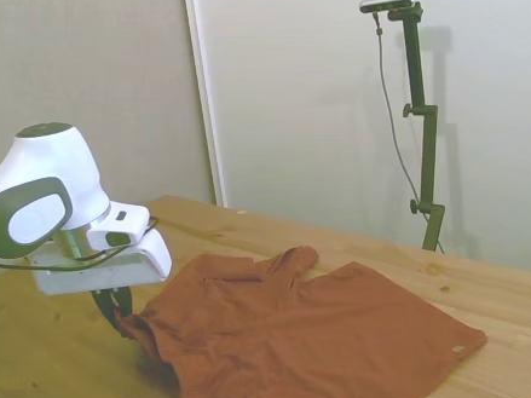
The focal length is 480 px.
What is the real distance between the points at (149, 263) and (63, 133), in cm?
21.6
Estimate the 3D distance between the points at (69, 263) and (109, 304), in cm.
9.1
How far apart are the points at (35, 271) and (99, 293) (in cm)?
9.6
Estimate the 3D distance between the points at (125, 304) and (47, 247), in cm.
14.1
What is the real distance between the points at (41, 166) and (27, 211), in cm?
5.9
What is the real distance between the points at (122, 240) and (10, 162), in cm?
17.3
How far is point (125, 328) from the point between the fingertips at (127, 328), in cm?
1.5
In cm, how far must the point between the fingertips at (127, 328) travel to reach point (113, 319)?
3.3
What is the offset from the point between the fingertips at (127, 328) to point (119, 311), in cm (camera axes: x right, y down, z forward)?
-0.6, -3.6, -2.8
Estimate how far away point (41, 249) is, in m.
0.693
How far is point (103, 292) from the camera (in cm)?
71.4
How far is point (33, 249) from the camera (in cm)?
56.9
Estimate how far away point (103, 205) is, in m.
0.653
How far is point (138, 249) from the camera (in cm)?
66.2
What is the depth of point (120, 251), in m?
0.659
